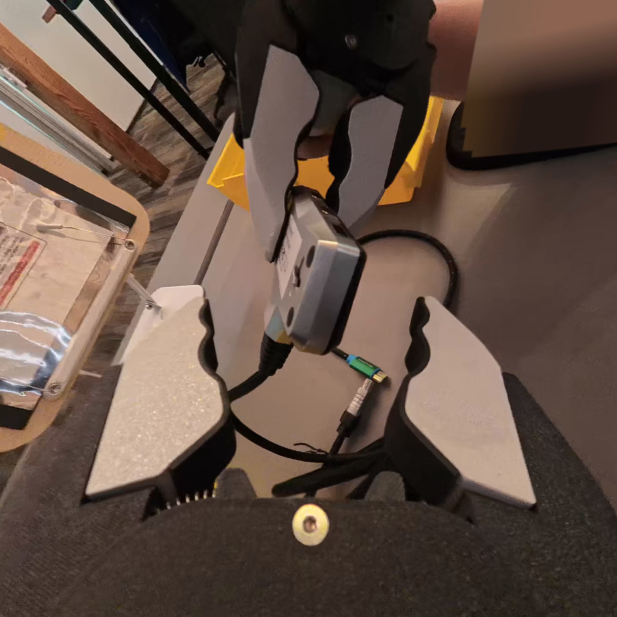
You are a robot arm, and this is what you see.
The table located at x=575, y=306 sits 9.4 inches from the camera.
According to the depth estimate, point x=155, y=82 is 194.7 inches from the camera.
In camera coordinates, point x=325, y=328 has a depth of 3.8 inches.
